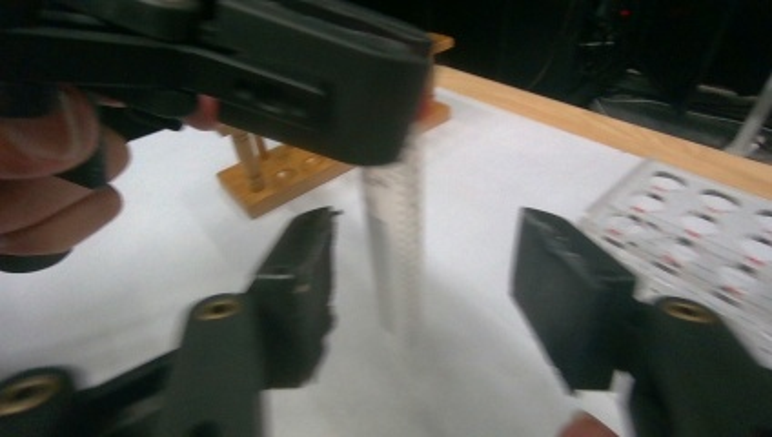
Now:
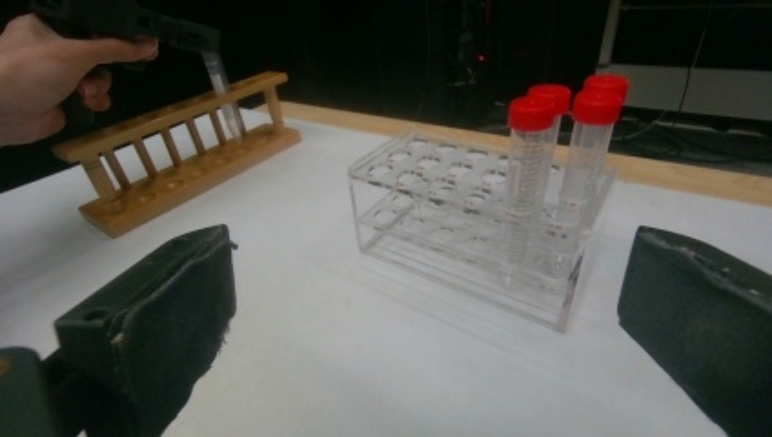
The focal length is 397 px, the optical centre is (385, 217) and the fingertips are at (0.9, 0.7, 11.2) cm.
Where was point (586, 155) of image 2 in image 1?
out of view
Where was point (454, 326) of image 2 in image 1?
out of view
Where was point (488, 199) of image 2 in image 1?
out of view
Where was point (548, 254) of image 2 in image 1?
out of view
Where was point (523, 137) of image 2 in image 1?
out of view
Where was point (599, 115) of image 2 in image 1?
out of view
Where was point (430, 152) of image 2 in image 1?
[697, 203]
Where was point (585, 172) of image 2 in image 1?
out of view
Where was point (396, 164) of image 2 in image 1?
[650, 217]
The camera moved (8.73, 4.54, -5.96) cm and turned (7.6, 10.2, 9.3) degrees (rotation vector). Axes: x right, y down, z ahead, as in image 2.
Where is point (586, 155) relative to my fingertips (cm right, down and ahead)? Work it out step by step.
In image 1: out of view, so can't triangulate
Depth ≈ 20.3 cm
Right of the camera = (x − centre x) × depth ÷ focal length = (586 − 385) × 20.3 ÷ 397 = 10.3 cm
Down from the camera = (y − centre y) × depth ÷ focal length = (155 − 217) × 20.3 ÷ 397 = -3.2 cm
From the fingertips = (right, down, depth) − fingertips = (10.3, -3.2, 20.3) − (0.9, 0.7, 11.2) = (9.4, -3.9, 9.1) cm
Between the fingers? no
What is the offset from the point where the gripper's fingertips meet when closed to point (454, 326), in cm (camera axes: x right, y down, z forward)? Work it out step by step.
In image 1: out of view, so can't triangulate
Depth ≈ 24.2 cm
Right of the camera = (x − centre x) × depth ÷ focal length = (454 − 385) × 24.2 ÷ 397 = 4.2 cm
Down from the camera = (y − centre y) × depth ÷ focal length = (326 − 217) × 24.2 ÷ 397 = 6.6 cm
From the fingertips = (right, down, depth) − fingertips = (4.2, 6.6, 24.2) − (0.9, 0.7, 11.2) = (3.3, 5.9, 13.0) cm
Between the fingers? no
